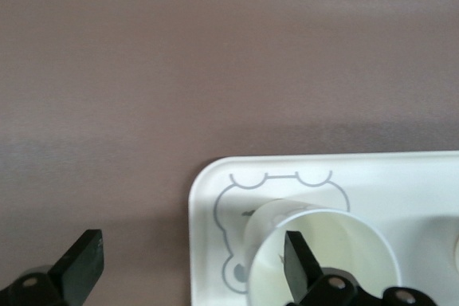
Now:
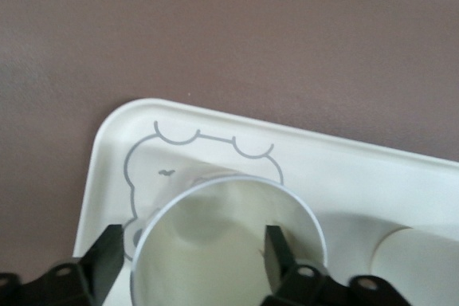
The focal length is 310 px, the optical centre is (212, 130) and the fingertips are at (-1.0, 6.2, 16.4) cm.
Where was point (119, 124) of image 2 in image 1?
[204, 183]
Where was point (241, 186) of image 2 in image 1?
[313, 216]
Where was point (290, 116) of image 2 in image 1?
[340, 143]
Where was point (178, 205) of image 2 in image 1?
[270, 241]
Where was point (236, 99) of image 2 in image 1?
[290, 140]
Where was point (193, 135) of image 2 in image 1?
[263, 178]
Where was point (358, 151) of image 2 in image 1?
[410, 159]
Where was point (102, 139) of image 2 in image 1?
[194, 199]
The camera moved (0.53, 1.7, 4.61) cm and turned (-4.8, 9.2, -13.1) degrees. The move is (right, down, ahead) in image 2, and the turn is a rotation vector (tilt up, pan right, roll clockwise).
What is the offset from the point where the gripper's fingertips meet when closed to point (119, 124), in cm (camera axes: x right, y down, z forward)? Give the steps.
In image 1: (204, 183)
Lens distortion: small
With the camera's turn undone = (204, 183) rotated by (4.8, -9.2, 13.1) degrees = (145, 149)
Shift in x = 145 − 119 = 26 px
Pixels from centre = 145 − 212 = -67 px
Depth = (focal length × move right − pixels from centre × move ahead) / shift = (310 × 0.53 − (-67) × 4.61) / 26 = (164.3 − (-308.87)) / 26 = 473.17 / 26 = 18.2 cm
Right of the camera = (x − centre x) × depth / focal length = (119 − 212) × 18.2 / 310 = -5.5 cm
Down from the camera = (y − centre y) × depth / focal length = (124 − 130) × 18.2 / 310 = -0.4 cm
Offset = (right, down, depth) − fingertips = (-5.5, -0.4, 18.2) − (-1.0, 6.2, 16.4) = (-4.5, -6.6, 1.8) cm
Between the fingers? no
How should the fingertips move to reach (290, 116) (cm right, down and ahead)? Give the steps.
In image 1: (340, 143)
Lens distortion: small
With the camera's turn undone = (340, 143) rotated by (4.8, -9.2, 13.1) degrees = (282, 139)
Shift in y = 139 − 116 = 23 px
Pixels from centre = 139 − 130 = 9 px
Depth = (focal length × move down − pixels from centre × move ahead) / shift = (310 × 1.7 − 9 × 4.61) / 23 = (527 − 41.49) / 23 = 485.51 / 23 = 21.1 cm
Right of the camera = (x − centre x) × depth / focal length = (290 − 212) × 21.1 / 310 = 5.3 cm
Down from the camera = (y − centre y) × depth / focal length = (116 − 130) × 21.1 / 310 = -1.0 cm
Offset = (right, down, depth) − fingertips = (5.3, -1.0, 21.1) − (-1.0, 6.2, 16.4) = (6.3, -7.2, 4.7) cm
Between the fingers? no
